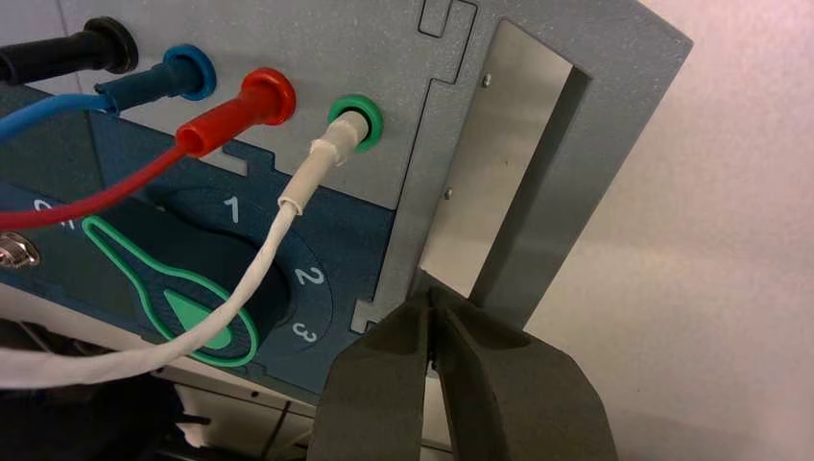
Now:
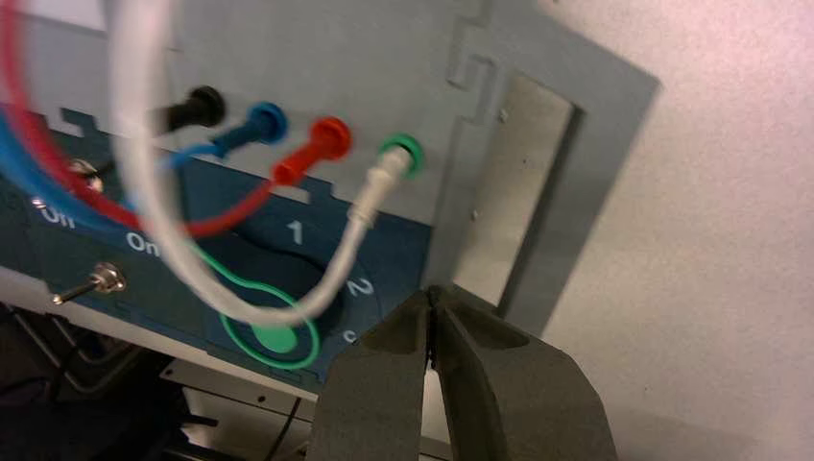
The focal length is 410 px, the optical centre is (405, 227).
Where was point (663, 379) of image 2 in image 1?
[657, 381]
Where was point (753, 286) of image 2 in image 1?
[751, 289]
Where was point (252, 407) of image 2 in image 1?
[246, 403]
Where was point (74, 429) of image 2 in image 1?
[63, 436]
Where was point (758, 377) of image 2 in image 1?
[755, 379]
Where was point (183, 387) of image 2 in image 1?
[175, 384]
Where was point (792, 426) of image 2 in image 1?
[789, 425]
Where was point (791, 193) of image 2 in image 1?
[795, 192]
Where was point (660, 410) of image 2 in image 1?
[654, 410]
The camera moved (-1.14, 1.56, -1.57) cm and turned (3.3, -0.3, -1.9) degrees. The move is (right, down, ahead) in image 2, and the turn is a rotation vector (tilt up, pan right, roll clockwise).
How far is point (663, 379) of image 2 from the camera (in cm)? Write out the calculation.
In image 1: (657, 381)
Lens distortion: small
Corrected for the turn = (657, 381) rotated by (-3.3, 0.3, 1.9) degrees = (660, 418)
Parallax in y = 418 − 379 = 39 px
Pixels from centre = 418 − 227 = 191 px
Depth = (focal length × move down − pixels from centre × move ahead) ÷ parallax = (410 × 1.56 − 191 × (-1.57)) ÷ 39 = (639.6 − (-299.87)) ÷ 39 = 939.47 ÷ 39 = 24.1 cm
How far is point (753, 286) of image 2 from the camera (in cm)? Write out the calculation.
In image 1: (751, 289)
Lens distortion: small
Corrected for the turn = (751, 289) rotated by (-3.3, 0.3, 1.9) degrees = (756, 325)
Parallax in y = 325 − 286 = 39 px
Pixels from centre = 325 − 227 = 98 px
Depth = (focal length × move down − pixels from centre × move ahead) ÷ parallax = (410 × 1.56 − 98 × (-1.57)) ÷ 39 = (639.6 − (-153.86)) ÷ 39 = 793.46 ÷ 39 = 20.3 cm
